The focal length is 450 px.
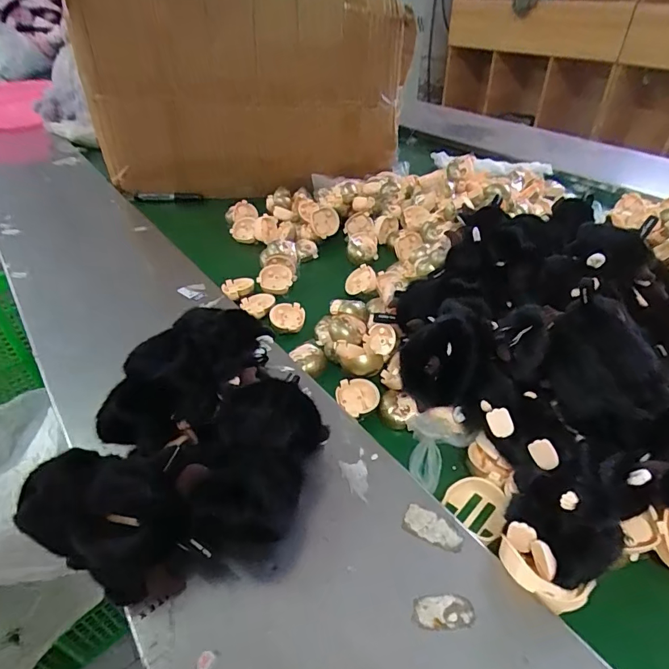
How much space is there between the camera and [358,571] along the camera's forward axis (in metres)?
0.340

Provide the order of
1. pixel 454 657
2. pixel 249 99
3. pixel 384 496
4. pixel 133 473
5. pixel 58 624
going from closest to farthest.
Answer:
pixel 454 657 < pixel 133 473 < pixel 384 496 < pixel 58 624 < pixel 249 99

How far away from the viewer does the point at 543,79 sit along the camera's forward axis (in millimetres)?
2218

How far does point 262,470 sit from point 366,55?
0.961 m

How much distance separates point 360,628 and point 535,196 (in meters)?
0.743

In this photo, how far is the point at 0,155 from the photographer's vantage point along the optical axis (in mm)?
1278

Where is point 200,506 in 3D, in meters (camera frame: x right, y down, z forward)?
(-0.101, 0.129, 0.336)

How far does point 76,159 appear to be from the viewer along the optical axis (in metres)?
1.075

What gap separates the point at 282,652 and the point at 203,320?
0.274 m

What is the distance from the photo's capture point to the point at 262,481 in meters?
0.345

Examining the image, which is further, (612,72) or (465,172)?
(612,72)

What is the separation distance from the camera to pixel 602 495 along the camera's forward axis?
32.4 cm

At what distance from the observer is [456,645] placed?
30.1cm

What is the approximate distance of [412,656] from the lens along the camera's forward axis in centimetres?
29.6

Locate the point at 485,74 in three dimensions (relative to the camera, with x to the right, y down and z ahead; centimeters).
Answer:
(83.6, -143.9, 248.2)

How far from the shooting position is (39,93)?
1140 mm

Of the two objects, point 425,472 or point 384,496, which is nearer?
point 384,496

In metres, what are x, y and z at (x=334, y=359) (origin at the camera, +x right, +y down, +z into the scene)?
(0.000, 0.030, 0.539)

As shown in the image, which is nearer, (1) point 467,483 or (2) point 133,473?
(2) point 133,473

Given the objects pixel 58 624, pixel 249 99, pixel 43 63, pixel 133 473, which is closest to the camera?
pixel 133 473

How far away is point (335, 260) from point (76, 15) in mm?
603

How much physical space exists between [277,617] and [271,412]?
5.78 inches

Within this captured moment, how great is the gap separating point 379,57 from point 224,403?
33.66 inches
